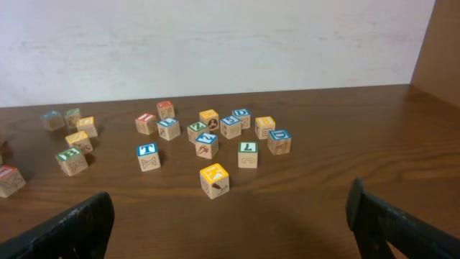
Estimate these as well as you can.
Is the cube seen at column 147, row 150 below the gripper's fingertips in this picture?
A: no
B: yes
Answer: A
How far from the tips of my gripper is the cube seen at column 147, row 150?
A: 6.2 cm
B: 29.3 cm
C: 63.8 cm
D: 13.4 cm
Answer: B
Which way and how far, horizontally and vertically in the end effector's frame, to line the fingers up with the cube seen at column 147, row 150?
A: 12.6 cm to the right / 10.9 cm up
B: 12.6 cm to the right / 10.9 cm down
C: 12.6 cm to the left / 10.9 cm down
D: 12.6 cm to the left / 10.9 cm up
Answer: C
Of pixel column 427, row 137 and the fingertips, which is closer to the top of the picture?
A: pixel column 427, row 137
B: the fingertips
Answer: A
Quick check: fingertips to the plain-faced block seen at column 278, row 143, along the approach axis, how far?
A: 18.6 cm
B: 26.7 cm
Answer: B
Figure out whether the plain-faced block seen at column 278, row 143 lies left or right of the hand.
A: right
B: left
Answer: A
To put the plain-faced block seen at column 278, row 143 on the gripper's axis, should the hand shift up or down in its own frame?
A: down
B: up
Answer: A
